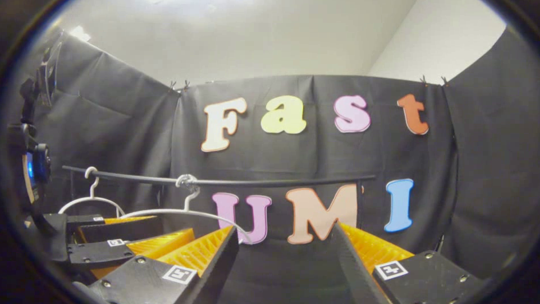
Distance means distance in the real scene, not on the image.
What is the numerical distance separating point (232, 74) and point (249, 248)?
117.7cm

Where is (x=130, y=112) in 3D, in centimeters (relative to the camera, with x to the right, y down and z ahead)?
(-74.0, -23.0, 72.8)

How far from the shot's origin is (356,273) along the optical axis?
2.98 inches

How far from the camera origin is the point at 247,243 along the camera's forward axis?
2.379 ft

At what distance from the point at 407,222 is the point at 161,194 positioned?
126.8cm

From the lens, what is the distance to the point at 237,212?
76.5cm

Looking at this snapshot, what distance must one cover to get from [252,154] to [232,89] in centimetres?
47.1

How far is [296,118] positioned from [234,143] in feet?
1.050

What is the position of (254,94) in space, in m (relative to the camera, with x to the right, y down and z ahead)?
(-0.087, -0.345, 0.924)

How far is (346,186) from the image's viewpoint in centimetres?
65.9

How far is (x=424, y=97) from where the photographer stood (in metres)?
0.697

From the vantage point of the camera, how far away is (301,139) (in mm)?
782

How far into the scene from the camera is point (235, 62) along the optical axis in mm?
1196

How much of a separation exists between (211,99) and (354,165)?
2.839 feet

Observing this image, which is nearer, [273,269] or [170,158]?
[273,269]

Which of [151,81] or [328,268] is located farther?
[151,81]

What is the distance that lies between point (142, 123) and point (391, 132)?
4.146ft

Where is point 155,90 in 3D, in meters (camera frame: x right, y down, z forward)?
(-0.716, -0.426, 0.903)

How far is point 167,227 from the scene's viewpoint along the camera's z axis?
2.726ft

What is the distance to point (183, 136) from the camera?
96.1 centimetres

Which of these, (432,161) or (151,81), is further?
(151,81)
